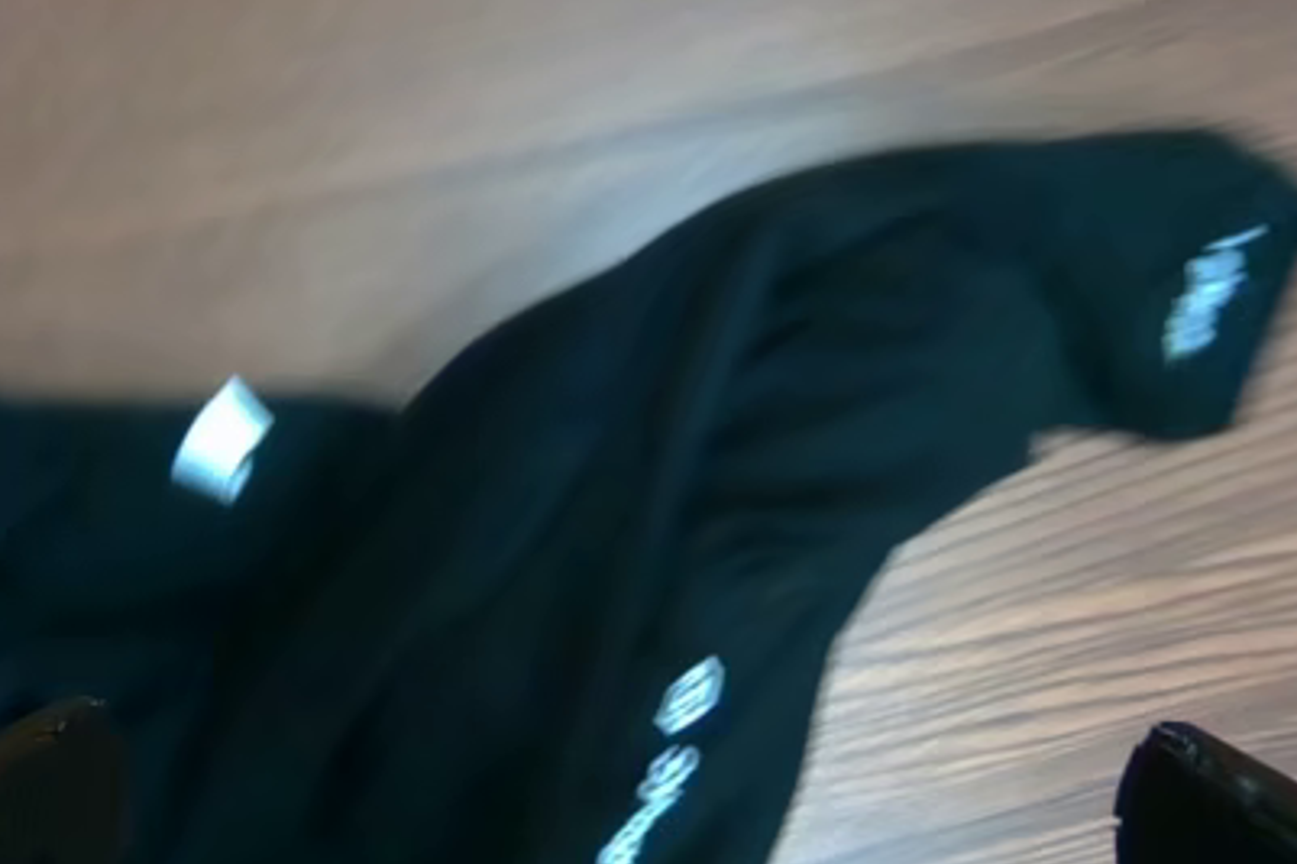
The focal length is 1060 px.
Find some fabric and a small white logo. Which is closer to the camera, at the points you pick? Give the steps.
Fabric: pixel (451, 661), depth ≈ 35.8 cm
Small white logo: pixel (1220, 266), depth ≈ 40.2 cm
Compare the depths: 35.8 < 40.2
Closer: fabric
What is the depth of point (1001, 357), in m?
0.34
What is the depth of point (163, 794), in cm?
35.8
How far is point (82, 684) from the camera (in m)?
0.36
